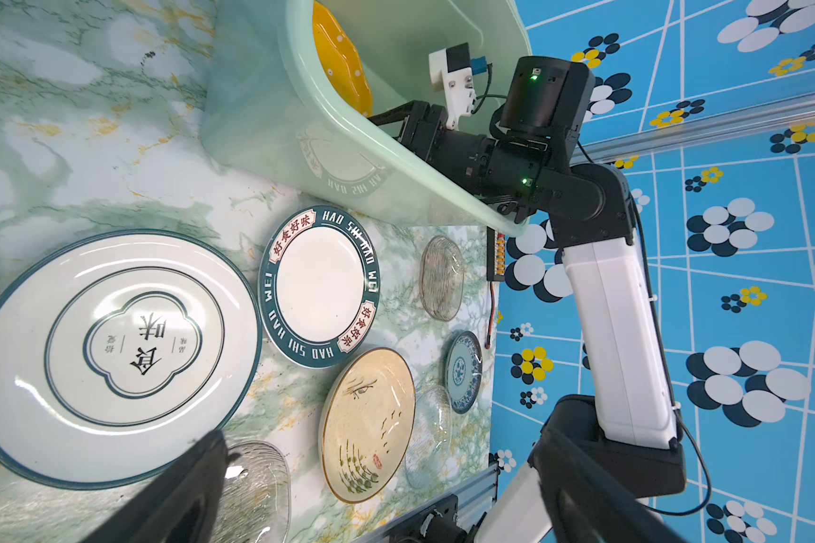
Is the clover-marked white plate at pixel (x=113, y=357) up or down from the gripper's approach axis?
down
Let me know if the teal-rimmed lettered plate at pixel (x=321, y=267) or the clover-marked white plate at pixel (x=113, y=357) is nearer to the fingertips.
the clover-marked white plate
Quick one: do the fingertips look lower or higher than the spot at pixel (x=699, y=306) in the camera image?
lower
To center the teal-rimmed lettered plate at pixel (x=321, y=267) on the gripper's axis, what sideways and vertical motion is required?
6.8 cm left, 9.2 cm down
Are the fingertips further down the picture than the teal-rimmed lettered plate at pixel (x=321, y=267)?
yes
